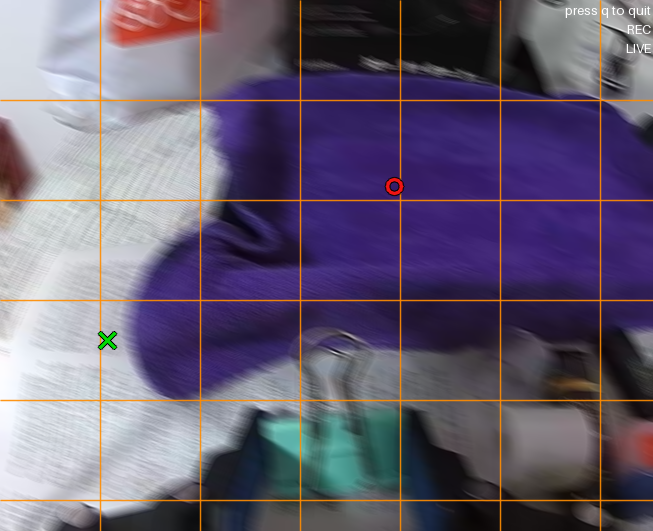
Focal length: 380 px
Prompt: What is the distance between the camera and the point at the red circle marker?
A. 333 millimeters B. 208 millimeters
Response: B

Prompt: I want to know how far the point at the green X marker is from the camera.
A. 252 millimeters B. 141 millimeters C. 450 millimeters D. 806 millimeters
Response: B

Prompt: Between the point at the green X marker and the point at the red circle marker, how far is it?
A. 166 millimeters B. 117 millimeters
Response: A

